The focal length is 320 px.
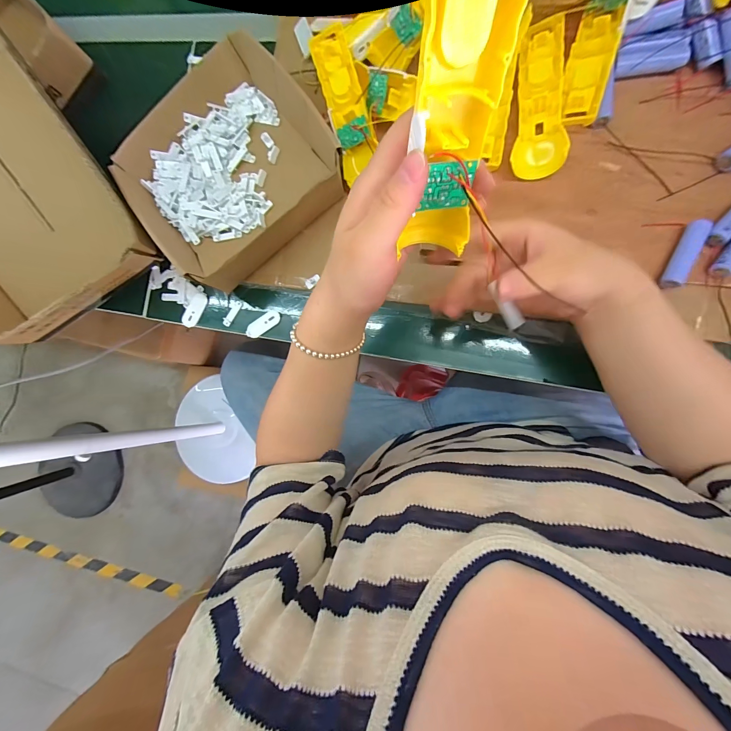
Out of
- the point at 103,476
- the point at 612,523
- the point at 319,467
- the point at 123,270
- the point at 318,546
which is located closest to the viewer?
the point at 612,523

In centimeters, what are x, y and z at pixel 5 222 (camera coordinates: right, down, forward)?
(-48.0, -19.1, 43.1)

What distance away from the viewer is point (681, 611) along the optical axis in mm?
156

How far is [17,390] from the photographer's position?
1.09 m

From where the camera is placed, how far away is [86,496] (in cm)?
123.5

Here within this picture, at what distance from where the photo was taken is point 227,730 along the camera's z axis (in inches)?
5.93

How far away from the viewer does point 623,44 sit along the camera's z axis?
327 millimetres

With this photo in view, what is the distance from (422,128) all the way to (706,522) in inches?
11.26

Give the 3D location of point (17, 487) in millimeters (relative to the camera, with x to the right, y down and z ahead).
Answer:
(-1101, 386, 1022)

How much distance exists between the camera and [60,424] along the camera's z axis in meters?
1.29

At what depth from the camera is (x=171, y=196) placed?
41.5cm

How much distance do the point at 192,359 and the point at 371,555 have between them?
3.732ft

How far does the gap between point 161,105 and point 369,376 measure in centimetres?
73.8

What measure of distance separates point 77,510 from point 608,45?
184.7 cm

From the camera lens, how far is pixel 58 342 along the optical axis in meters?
1.21

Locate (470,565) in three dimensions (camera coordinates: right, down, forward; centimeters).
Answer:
(6.4, 12.2, 19.7)

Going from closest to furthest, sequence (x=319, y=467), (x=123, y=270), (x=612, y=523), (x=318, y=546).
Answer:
(x=612, y=523)
(x=318, y=546)
(x=319, y=467)
(x=123, y=270)

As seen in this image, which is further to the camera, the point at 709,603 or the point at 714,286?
the point at 714,286

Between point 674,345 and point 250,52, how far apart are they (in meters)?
0.53

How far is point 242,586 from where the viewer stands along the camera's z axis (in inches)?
8.56

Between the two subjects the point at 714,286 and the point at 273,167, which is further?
the point at 273,167

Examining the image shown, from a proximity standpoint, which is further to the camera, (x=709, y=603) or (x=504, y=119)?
(x=504, y=119)

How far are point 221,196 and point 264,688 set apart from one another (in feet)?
1.57
